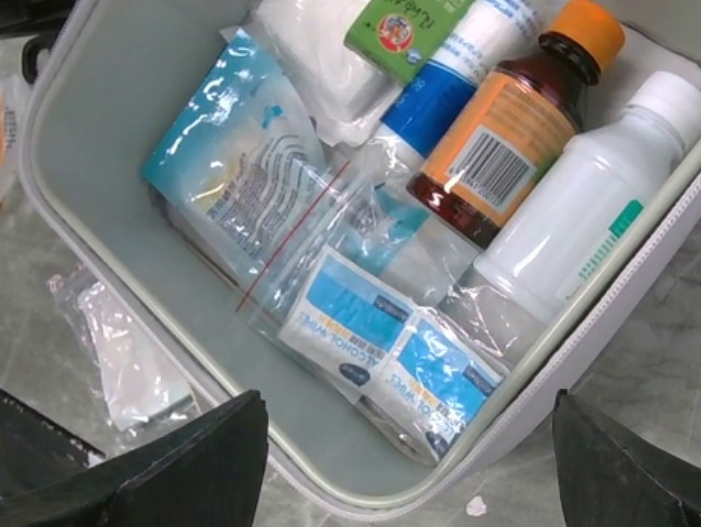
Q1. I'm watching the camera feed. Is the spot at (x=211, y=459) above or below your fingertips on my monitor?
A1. below

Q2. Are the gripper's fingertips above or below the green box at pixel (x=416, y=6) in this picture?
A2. below

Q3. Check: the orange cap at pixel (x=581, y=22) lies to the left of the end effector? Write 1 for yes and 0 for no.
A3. 0

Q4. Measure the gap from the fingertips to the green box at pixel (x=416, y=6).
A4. 18.9 centimetres

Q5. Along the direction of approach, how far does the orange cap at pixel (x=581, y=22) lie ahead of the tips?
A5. 15.4 centimetres

